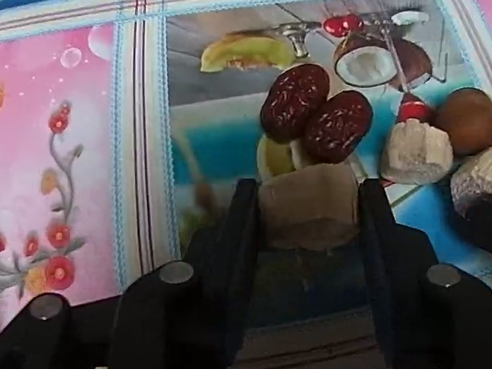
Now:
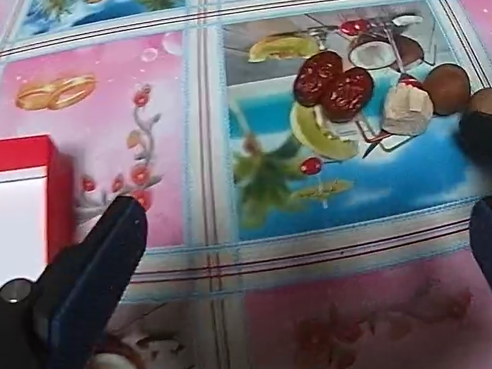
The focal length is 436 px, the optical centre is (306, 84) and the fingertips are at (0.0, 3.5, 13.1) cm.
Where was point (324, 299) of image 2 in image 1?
out of view
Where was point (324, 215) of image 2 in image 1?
[304, 302]
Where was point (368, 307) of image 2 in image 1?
out of view
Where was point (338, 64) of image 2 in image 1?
[324, 85]
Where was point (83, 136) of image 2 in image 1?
out of view
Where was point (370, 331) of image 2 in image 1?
out of view
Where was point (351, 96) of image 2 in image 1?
[344, 136]
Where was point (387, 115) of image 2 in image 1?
[391, 164]
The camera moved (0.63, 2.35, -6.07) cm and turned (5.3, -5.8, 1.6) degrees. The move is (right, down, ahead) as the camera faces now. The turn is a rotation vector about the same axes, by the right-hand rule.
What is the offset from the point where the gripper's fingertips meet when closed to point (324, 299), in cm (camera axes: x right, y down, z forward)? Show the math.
Same point in image 1: out of view, so can't triangulate
Depth ≈ 15.3 cm
Right of the camera ≈ 0.7 cm
Down from the camera ≈ 8.3 cm
From the fingertips = (right, down, depth) - fingertips = (0.7, 8.3, 15.3) - (0.0, 3.5, 13.1) = (0.7, 4.8, 2.2) cm
Between the fingers? no
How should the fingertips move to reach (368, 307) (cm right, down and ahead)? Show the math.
Same point in image 1: out of view, so can't triangulate
Depth ≈ 15.1 cm
Right of the camera ≈ 2.4 cm
Down from the camera ≈ 8.6 cm
From the fingertips = (right, down, depth) - fingertips = (2.4, 8.6, 15.1) - (0.0, 3.5, 13.1) = (2.4, 5.1, 2.0) cm
Between the fingers? no
